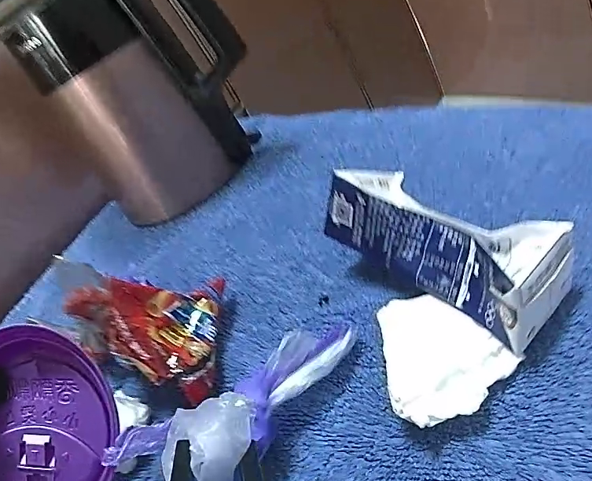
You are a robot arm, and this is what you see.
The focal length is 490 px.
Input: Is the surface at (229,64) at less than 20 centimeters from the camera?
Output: no
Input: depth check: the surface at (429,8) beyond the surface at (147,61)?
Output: yes
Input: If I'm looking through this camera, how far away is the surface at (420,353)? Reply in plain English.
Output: Along the camera's viewing axis, the surface at (420,353) is 20 centimeters out.
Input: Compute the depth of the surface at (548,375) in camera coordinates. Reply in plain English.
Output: The depth of the surface at (548,375) is 18 centimeters.
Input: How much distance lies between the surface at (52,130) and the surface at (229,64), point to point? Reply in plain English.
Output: The surface at (52,130) and the surface at (229,64) sit about 30 centimeters from each other.
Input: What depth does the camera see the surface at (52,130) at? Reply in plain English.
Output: Seen from the camera, the surface at (52,130) lies at a depth of 55 centimeters.
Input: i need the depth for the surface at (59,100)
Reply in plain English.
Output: The surface at (59,100) lies at roughly 39 centimeters from the camera.
